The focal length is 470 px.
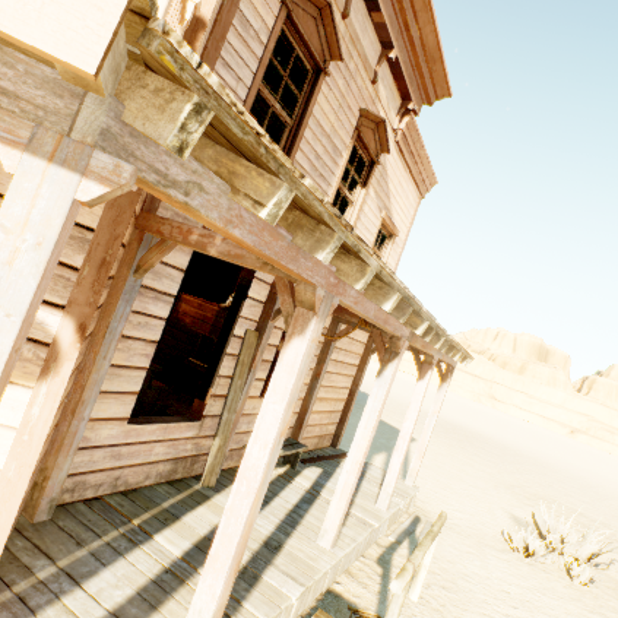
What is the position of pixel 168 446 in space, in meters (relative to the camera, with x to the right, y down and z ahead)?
(-1.66, 1.61, 5.50)

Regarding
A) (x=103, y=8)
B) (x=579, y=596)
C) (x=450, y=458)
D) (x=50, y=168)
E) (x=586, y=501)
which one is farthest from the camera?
(x=586, y=501)

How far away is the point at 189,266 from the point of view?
5.18 meters

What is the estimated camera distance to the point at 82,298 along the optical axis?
294cm

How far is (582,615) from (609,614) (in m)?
0.96

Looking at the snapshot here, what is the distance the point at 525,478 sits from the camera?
20.1m

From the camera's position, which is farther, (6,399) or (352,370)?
(352,370)

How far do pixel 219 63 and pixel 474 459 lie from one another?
19.4m

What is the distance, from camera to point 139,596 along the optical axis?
11.7 ft

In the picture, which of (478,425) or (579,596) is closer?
(579,596)

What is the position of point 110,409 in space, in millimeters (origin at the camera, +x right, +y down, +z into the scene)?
(-1937, 976, 4509)

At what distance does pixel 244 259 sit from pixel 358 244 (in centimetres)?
110

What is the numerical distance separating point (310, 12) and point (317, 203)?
4.28m

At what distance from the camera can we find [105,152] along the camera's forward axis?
4.77ft

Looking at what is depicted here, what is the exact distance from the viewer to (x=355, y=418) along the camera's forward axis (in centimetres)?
1909

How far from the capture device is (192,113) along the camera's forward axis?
54.4 inches

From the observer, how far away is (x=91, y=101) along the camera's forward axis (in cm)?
140

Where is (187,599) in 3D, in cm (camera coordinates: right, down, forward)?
(-96, 229, 373)

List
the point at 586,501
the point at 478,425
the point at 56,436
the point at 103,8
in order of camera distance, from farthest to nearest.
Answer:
the point at 478,425 → the point at 586,501 → the point at 56,436 → the point at 103,8

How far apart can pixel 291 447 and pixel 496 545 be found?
5.08 m

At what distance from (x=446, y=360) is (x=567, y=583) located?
15.3ft

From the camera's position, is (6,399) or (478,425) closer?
(6,399)

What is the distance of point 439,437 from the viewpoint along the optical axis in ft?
74.9
